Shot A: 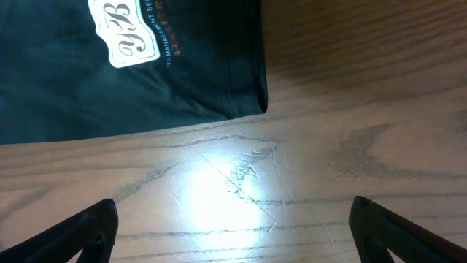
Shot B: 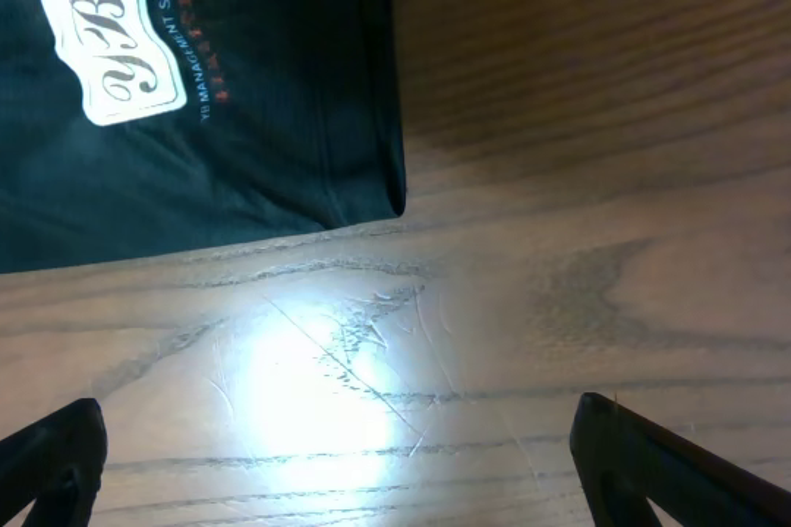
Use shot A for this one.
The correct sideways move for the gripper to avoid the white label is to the right.
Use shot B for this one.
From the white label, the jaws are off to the right as seen in the photo.
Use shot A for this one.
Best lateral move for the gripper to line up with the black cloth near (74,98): left.
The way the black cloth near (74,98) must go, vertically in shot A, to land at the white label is up.
